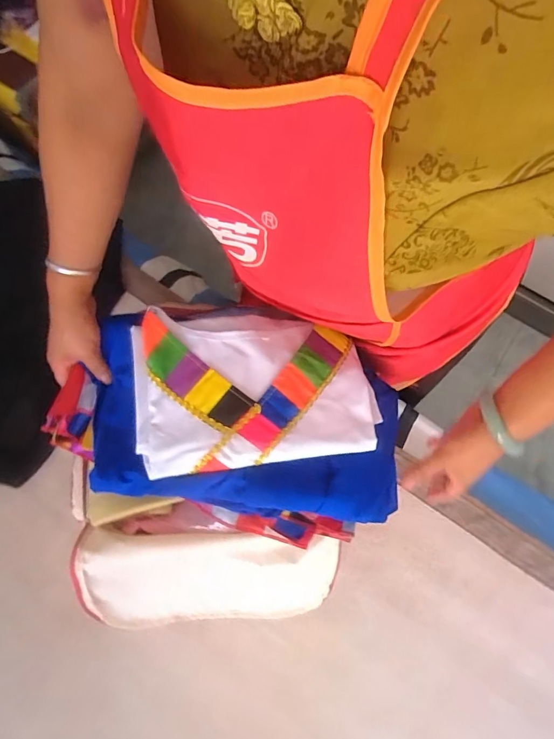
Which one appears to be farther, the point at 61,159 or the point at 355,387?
the point at 355,387

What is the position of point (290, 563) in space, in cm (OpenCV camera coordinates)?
(1.7, 25.3, 56.2)

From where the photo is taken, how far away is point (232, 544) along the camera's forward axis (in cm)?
56.2

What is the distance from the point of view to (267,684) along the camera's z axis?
25.47 inches

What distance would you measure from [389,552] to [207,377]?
0.41 meters

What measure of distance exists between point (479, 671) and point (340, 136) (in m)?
0.77

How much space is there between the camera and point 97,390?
548 mm

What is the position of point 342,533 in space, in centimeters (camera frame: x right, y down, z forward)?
(7.9, 19.6, 51.8)

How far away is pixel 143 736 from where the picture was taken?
24.83 inches

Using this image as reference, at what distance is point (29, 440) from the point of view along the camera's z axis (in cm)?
76.3

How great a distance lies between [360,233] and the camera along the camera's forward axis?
0.23 m

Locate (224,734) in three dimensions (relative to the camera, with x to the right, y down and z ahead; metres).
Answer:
(-0.077, 0.533, 0.631)

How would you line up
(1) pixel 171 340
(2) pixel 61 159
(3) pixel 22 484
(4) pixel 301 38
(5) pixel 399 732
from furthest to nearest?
(3) pixel 22 484 → (5) pixel 399 732 → (1) pixel 171 340 → (2) pixel 61 159 → (4) pixel 301 38

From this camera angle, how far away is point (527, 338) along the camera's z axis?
4.251 ft

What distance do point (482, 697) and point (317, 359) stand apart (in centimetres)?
57.4

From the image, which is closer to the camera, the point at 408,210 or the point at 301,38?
the point at 301,38

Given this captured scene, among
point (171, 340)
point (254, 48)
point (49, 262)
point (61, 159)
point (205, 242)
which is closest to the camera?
point (254, 48)

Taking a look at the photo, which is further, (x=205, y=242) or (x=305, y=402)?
(x=205, y=242)

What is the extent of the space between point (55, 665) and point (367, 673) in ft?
1.52

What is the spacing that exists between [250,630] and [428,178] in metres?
0.69

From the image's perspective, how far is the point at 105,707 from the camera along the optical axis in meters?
0.64

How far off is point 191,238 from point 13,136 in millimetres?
508

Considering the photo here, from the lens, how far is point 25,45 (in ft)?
3.39
